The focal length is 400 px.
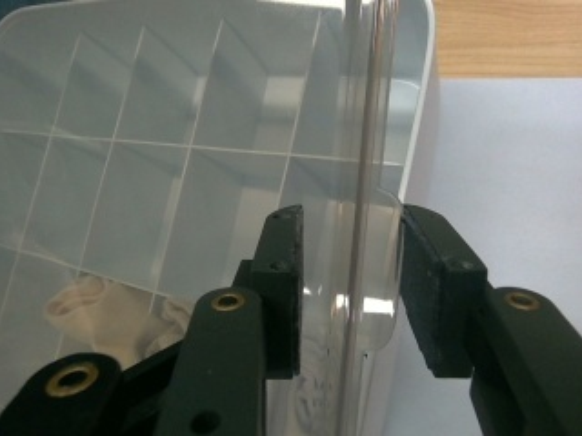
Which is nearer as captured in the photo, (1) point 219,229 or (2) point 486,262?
(2) point 486,262

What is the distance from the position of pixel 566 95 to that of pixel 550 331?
0.179 m

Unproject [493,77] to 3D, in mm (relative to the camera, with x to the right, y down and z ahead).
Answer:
(118, -82, 221)

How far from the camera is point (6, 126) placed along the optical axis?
0.292 metres

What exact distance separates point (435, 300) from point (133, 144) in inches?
8.49

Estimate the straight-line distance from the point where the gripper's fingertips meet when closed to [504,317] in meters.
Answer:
0.052

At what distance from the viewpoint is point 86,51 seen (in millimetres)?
275

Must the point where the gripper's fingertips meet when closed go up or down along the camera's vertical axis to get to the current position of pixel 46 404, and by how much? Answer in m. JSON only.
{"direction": "down", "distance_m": 0.017}

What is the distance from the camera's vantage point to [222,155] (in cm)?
21.4

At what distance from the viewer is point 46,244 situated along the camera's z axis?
0.858ft

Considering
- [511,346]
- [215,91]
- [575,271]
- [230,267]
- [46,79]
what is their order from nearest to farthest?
[511,346], [575,271], [215,91], [230,267], [46,79]

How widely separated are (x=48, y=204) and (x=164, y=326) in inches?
5.57

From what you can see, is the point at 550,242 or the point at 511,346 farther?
the point at 550,242

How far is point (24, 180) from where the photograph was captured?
28.0 centimetres

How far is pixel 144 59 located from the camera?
253 mm

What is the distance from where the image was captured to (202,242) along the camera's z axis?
0.228m

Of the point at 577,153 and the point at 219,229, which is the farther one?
the point at 219,229

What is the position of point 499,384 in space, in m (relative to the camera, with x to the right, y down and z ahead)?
(0.034, 0.027, 0.061)

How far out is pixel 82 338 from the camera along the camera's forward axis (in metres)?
0.219

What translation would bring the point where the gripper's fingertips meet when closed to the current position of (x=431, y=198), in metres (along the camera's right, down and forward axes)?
(0.059, -0.019, 0.096)

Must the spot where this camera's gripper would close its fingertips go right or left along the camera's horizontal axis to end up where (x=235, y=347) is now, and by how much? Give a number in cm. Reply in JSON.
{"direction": "left", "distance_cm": 2.5}

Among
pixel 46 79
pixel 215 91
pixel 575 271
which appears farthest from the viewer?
pixel 46 79

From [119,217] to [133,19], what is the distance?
0.126m

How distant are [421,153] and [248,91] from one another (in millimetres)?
126

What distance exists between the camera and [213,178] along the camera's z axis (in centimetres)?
23.0

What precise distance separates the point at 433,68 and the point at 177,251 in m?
0.153

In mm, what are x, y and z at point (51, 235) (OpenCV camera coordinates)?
(-152, 11, 262)
